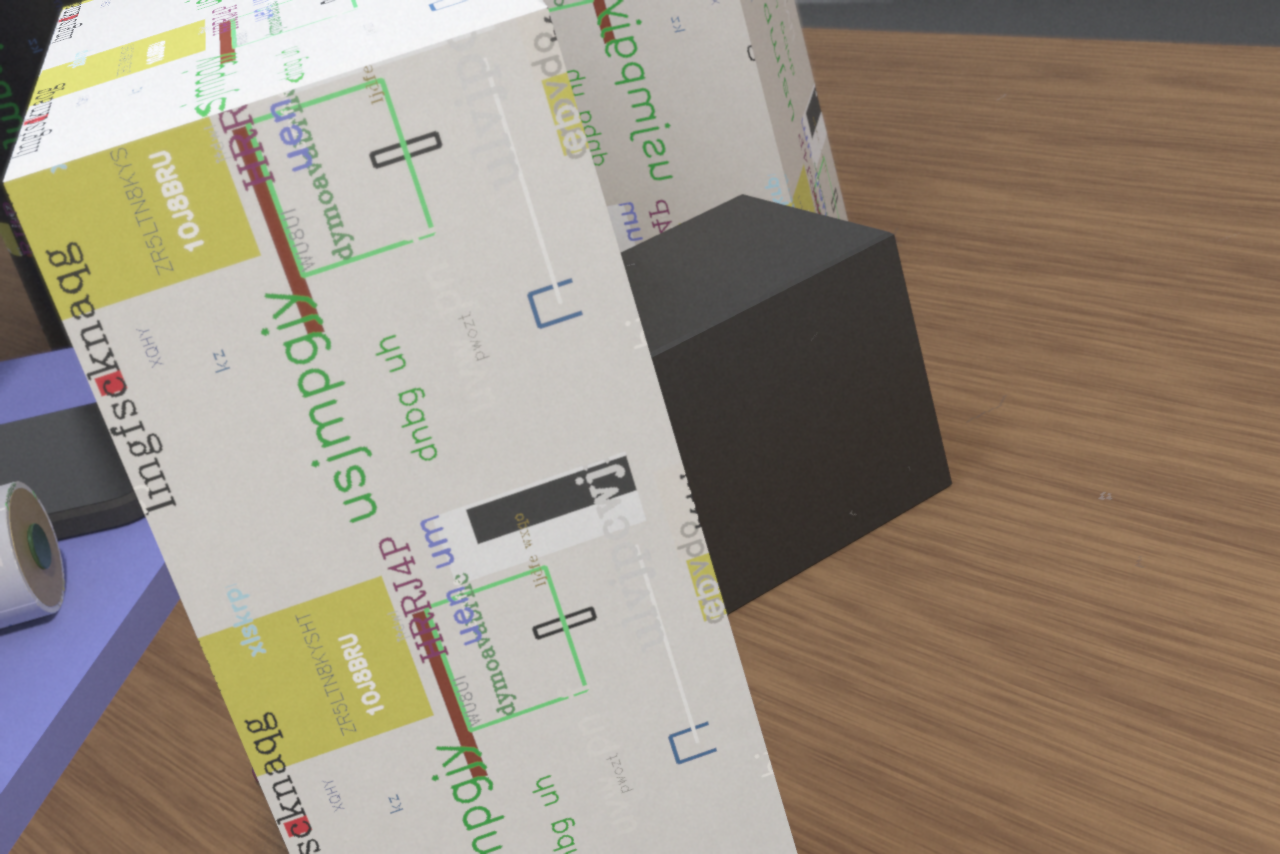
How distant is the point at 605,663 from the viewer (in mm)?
232

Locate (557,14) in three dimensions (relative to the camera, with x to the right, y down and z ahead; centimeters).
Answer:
(-2.1, -10.4, 51.1)

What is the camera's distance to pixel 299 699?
0.741 feet

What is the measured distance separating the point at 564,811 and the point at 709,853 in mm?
19

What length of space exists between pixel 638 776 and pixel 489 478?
0.141 ft

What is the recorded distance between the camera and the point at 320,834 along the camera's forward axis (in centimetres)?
23.3

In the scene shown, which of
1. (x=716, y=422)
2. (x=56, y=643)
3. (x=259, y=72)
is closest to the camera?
(x=259, y=72)

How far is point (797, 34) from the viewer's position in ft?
1.861

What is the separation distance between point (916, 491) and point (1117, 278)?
0.376 ft

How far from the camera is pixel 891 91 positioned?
2.349 ft

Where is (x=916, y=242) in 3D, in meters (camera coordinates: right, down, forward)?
(0.080, -0.053, 0.584)

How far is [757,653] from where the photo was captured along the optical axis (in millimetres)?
411

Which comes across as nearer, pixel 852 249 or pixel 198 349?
pixel 198 349

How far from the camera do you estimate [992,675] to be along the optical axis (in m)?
0.382

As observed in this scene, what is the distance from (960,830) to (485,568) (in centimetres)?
14.9

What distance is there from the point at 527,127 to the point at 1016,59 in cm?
53.3

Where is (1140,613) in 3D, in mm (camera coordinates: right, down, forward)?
(95, 36, 387)

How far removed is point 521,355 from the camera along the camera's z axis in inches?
8.50

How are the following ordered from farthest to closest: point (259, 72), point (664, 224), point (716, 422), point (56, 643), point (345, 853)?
point (664, 224), point (56, 643), point (716, 422), point (345, 853), point (259, 72)

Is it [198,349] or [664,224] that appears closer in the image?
[198,349]

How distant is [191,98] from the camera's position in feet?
0.674

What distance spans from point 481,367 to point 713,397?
0.199 m
